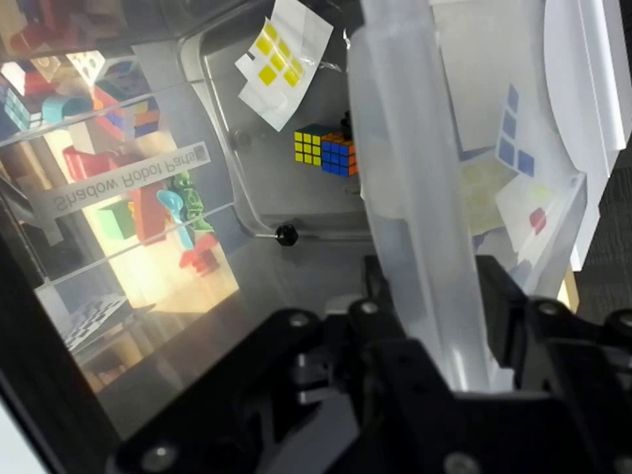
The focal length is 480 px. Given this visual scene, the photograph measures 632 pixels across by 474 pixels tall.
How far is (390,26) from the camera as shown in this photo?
11.8 cm

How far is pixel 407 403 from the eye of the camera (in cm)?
8.3

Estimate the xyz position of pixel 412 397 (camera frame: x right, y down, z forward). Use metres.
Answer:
(0.017, 0.029, 0.085)

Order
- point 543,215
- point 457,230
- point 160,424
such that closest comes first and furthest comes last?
point 160,424 < point 457,230 < point 543,215

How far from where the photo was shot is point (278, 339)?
0.364 feet

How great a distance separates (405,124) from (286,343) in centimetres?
6.3

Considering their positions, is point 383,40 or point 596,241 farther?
point 596,241

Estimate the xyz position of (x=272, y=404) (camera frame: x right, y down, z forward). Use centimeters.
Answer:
(-1.0, 3.8, 11.1)

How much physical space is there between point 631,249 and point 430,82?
1358 mm

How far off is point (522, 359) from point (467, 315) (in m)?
0.020

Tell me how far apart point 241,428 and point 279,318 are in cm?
3.3

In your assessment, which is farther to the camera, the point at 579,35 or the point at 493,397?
the point at 579,35

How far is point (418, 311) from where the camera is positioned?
14.7 centimetres

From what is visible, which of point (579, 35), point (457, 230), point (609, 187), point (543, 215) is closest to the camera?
point (457, 230)

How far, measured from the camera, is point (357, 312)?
123mm

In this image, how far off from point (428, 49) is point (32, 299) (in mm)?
120

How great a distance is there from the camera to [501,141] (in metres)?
0.288

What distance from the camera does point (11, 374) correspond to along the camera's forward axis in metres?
0.125

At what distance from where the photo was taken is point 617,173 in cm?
116.7

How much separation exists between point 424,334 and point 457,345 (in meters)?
0.011

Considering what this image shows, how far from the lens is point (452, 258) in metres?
0.137

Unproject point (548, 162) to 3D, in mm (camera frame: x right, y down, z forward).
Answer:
(156, -50, 316)
